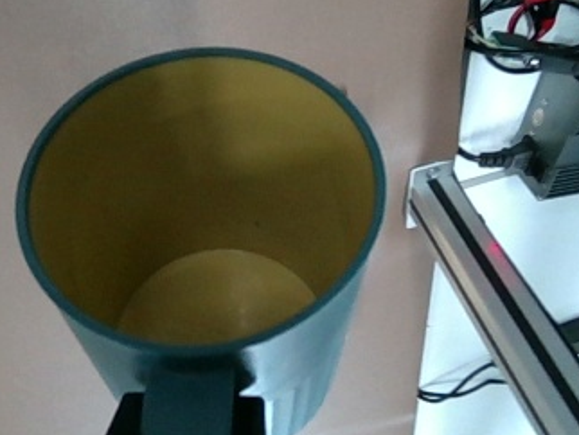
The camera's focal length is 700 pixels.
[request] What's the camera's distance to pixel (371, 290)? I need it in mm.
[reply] 750
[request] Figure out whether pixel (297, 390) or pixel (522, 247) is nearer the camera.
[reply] pixel (297, 390)
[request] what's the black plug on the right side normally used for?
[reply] it's used to connect a device to electrical power.
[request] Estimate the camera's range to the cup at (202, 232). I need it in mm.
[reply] 212
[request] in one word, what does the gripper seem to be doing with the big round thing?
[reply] grasping
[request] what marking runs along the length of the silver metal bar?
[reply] a dark lengthwise groove
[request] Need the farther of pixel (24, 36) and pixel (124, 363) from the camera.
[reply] pixel (24, 36)
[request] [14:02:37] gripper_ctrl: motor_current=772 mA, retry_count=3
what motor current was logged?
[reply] 772 mA
